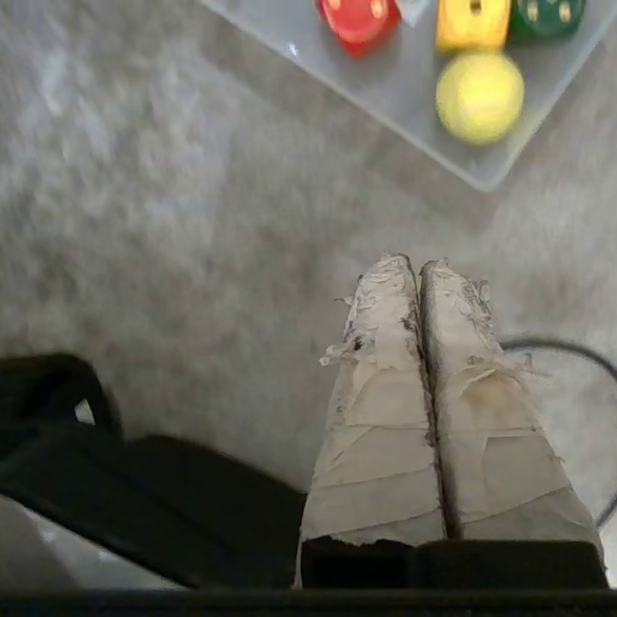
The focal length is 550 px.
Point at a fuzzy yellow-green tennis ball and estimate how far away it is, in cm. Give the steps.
Location: (479, 91)
Opposite edges: (480, 52), (480, 144)
Apparent size = 144 − 52 = 92 px
Actual size ≈ 6.3 cm
Distance from the camera = focal length × actual size / apparent size = 550 × 6.3 / 92 = 37.7 cm
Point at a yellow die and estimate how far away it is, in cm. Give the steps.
Location: (471, 26)
Opposite edges: (437, 25), (507, 25)
Apparent size = 507 − 437 = 70 px
Actual size ≈ 4.9 cm
Distance from the camera = focal length × actual size / apparent size = 550 × 4.9 / 70 = 38.5 cm
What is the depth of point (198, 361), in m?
0.53
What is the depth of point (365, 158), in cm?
46.7
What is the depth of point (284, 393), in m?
0.53
